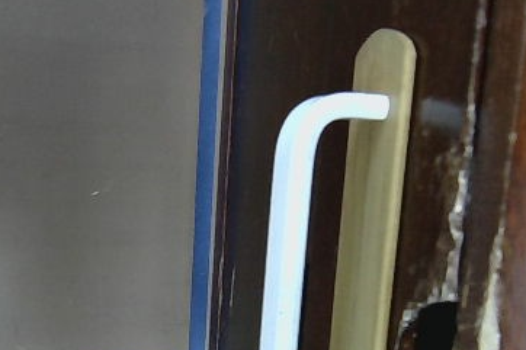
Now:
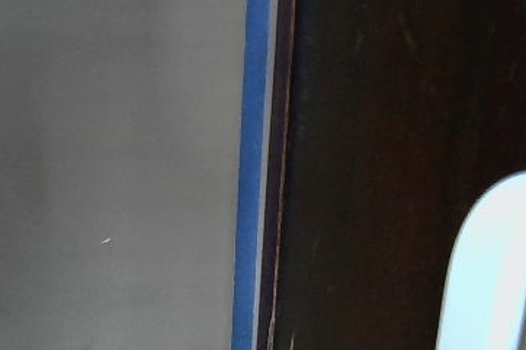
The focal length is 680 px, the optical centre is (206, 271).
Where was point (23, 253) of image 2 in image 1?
[33, 199]
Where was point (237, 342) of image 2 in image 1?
[196, 279]
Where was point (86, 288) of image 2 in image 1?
[79, 229]
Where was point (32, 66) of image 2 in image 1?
[45, 61]
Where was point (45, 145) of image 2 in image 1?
[52, 119]
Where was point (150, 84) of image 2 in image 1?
[131, 78]
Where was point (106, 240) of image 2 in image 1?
[96, 193]
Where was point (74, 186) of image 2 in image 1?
[73, 151]
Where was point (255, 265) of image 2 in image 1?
[209, 219]
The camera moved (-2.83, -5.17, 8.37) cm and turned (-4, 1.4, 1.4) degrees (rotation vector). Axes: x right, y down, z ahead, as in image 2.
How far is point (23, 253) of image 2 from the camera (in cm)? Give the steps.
Same point in image 1: (33, 199)
Lens distortion: small
Corrected for the turn = (33, 199) rotated by (4, -1.4, -1.4) degrees = (11, 154)
Shift in y = 154 - 253 = -99 px
Pixels from centre = 154 - 271 = -117 px
Depth = (focal length * move down - pixels from centre * move ahead) / shift = (680 * (-5.17) - (-117) * 8.37) / (-99) = (-3515.6 - (-979.29)) / (-99) = -2536.31 / (-99) = 25.6 cm
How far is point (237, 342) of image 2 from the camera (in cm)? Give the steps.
Same point in image 1: (196, 279)
Lens distortion: small
Corrected for the turn = (196, 279) rotated by (4, -1.4, -1.4) degrees = (179, 232)
Shift in y = 232 - 342 = -110 px
Pixels from centre = 232 - 271 = -39 px
Depth = (focal length * move down - pixels from centre * move ahead) / shift = (680 * (-5.17) - (-39) * 8.37) / (-110) = (-3515.6 - (-326.43)) / (-110) = -3189.17 / (-110) = 29.0 cm
